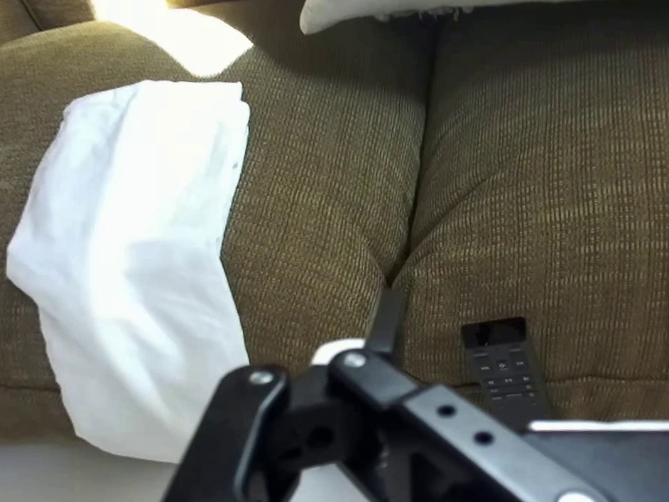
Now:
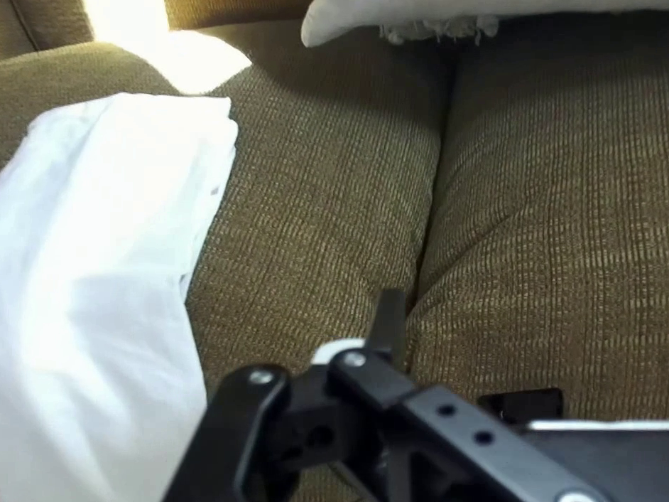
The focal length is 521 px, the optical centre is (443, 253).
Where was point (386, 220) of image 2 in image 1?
[381, 185]
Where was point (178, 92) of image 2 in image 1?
[191, 75]
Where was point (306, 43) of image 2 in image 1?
[304, 31]
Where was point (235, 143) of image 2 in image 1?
[248, 123]
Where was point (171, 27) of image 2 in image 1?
[169, 4]
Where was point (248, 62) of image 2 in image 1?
[250, 44]
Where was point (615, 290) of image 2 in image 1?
[569, 239]
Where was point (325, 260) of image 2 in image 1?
[332, 221]
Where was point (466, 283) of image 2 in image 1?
[450, 237]
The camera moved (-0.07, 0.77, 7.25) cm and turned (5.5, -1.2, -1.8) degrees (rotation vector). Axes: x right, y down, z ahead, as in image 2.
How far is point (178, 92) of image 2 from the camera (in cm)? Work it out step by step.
In image 1: (191, 75)
Lens distortion: small
With the camera's turn undone = (191, 75) rotated by (-5.5, 1.2, 1.8) degrees = (216, 123)
Shift in x = 216 − 178 = 38 px
Pixels from centre = 216 − 443 = -227 px
Depth = (focal length × move right − pixels from centre × move ahead) / shift = (521 × (-0.07) − (-227) × 7.25) / 38 = (-36.47 − (-1645.75)) / 38 = 1609.28 / 38 = 42.3 cm
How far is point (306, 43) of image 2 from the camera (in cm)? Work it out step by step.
In image 1: (304, 31)
Lens distortion: small
With the camera's turn undone = (304, 31) rotated by (-5.5, 1.2, 1.8) degrees = (326, 85)
Shift in y = 85 − 43 = 42 px
Pixels from centre = 85 − 253 = -168 px
Depth = (focal length × move down − pixels from centre × move ahead) / shift = (521 × 0.77 − (-168) × 7.25) / 42 = (401.17 − (-1218)) / 42 = 1619.17 / 42 = 38.6 cm
